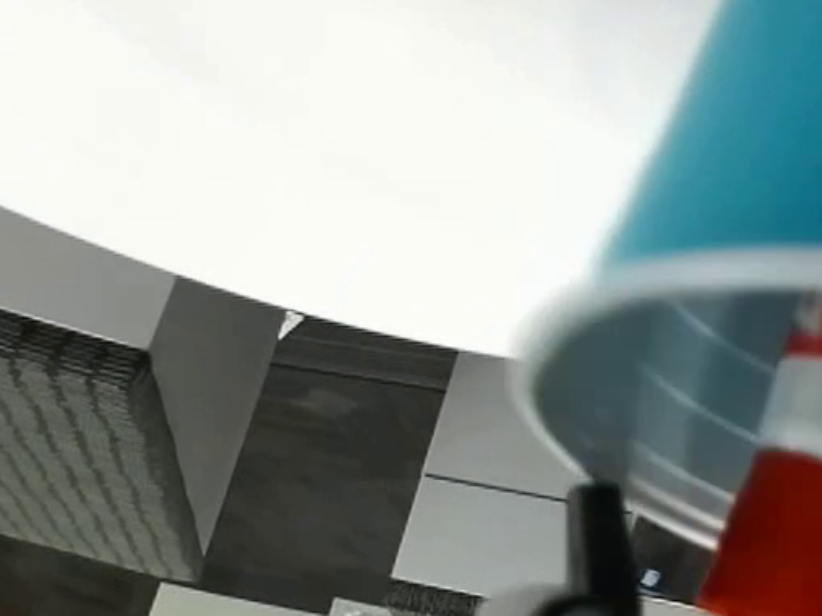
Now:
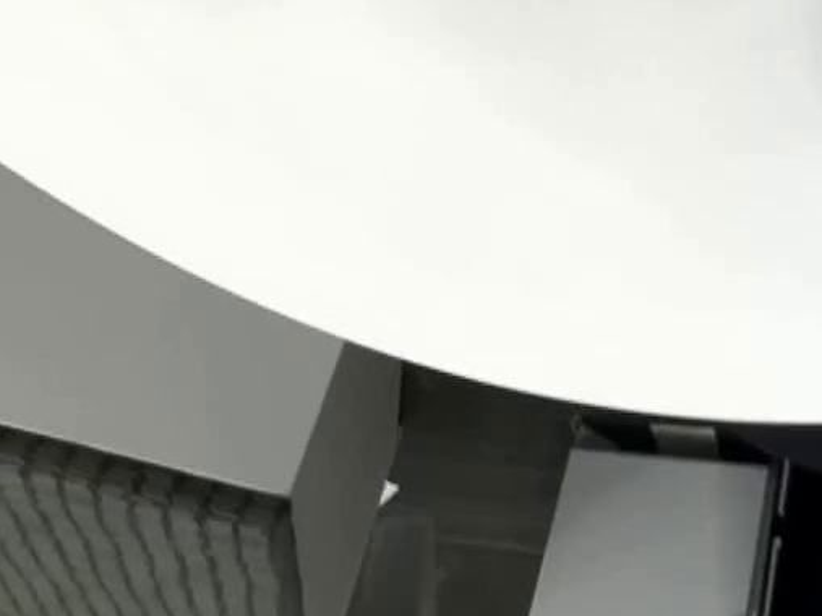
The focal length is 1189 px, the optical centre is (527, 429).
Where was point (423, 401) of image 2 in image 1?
hidden
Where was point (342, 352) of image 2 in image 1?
hidden
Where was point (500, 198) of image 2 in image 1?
[230, 114]
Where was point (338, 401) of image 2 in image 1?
hidden
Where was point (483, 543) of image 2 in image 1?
[392, 378]
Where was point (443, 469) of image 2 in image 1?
hidden
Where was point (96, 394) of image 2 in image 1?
out of view
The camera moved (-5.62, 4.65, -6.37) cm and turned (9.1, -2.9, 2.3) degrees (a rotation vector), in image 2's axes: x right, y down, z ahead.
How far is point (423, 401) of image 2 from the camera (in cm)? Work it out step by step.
Same point in image 1: hidden, so can't triangulate
Estimated depth ≈ 195.9 cm
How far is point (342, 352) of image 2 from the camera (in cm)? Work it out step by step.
Same point in image 1: hidden, so can't triangulate
Estimated depth ≈ 122.4 cm
